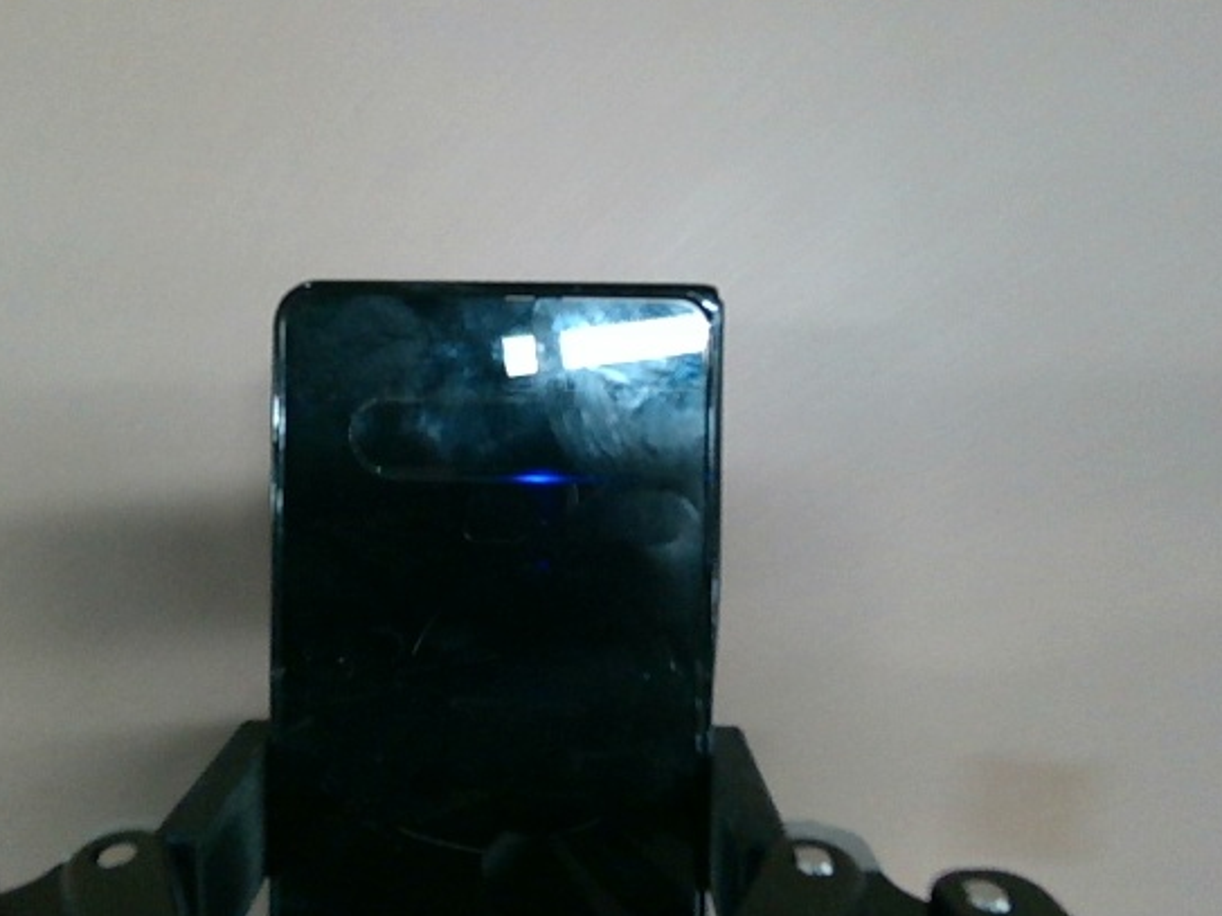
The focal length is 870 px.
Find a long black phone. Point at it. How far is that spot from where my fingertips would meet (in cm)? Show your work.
Where the fingertips would meet: pixel (497, 755), depth ≈ 16.4 cm
Long black phone: pixel (496, 451), depth ≈ 13.3 cm
Ahead = object depth − fingertip depth = 13.3 − 16.4 = -3.1 cm
Right of the fingertips ≈ 0.2 cm
Down from the fingertips ≈ -5.8 cm
Distance = √(ahead² + right² + down²) = √((-3.1)² + 0.2² + (-5.8)²) = 6.6 cm
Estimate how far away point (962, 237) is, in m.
0.201
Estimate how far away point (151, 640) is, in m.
0.197
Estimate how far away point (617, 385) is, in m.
0.133
